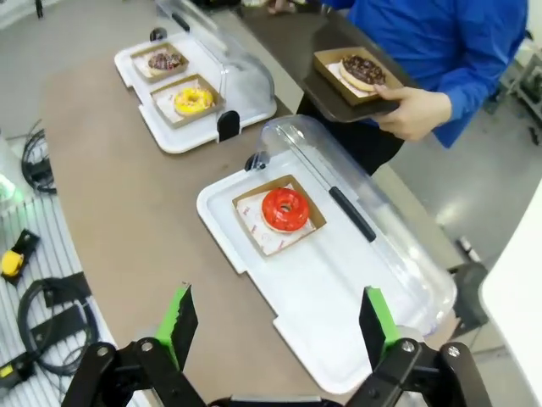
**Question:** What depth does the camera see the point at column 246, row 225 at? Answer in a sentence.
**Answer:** From the lens, the point at column 246, row 225 is about 57.6 cm away.

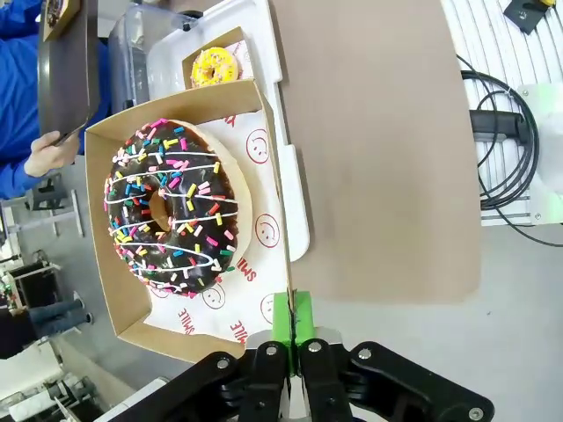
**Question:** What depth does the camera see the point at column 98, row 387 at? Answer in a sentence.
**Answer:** From the lens, the point at column 98, row 387 is about 394.2 cm away.

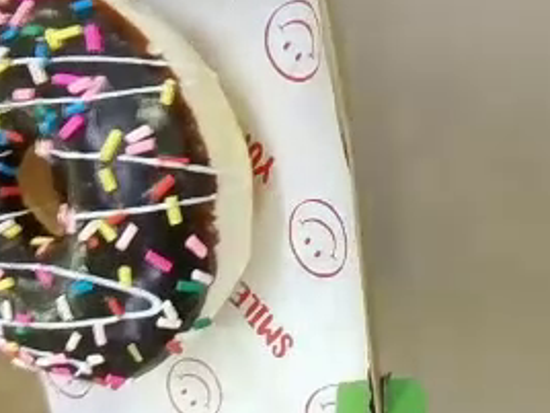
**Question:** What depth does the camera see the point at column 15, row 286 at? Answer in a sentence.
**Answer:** From the lens, the point at column 15, row 286 is about 17.7 cm away.

